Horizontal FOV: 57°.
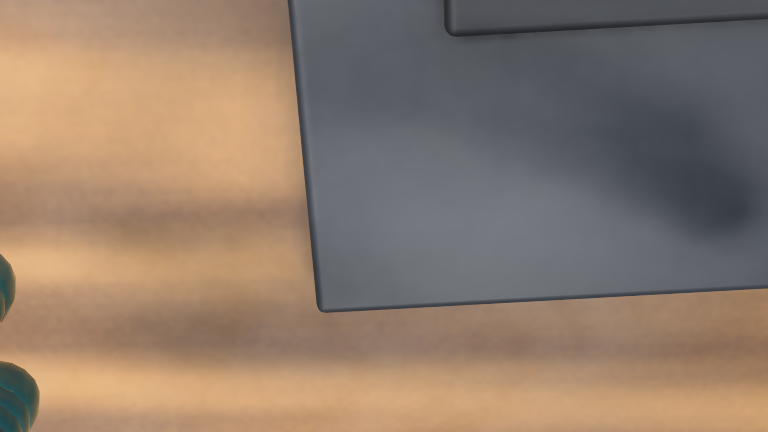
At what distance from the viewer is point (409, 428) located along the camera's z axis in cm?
18.7

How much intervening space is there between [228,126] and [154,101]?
17 millimetres

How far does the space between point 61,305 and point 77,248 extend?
1.6 cm

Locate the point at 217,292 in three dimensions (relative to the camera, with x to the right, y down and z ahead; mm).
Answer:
(-41, 19, 173)

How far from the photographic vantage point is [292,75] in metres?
0.16

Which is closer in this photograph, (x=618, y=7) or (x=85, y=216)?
(x=618, y=7)

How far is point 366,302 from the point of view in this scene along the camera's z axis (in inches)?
6.23

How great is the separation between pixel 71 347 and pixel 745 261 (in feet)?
0.53

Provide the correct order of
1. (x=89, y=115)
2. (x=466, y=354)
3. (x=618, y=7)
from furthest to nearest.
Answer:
(x=466, y=354)
(x=89, y=115)
(x=618, y=7)

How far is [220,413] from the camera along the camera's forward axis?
0.18 meters

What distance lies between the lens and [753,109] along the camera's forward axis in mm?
145

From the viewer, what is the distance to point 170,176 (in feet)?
0.54

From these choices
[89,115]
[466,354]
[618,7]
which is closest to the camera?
[618,7]

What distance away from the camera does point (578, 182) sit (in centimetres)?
15.0

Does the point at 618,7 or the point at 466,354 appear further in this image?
the point at 466,354

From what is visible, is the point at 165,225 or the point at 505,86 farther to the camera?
the point at 165,225

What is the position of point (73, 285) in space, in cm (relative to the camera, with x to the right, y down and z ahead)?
(-7.5, 1.7, 17.2)

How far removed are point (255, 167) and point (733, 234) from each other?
0.11 meters

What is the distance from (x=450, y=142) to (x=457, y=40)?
21 millimetres

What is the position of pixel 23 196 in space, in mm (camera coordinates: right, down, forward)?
(-84, -5, 165)

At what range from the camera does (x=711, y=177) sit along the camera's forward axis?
15.0 centimetres

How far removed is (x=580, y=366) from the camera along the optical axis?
0.597ft

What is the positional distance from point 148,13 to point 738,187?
5.15 inches
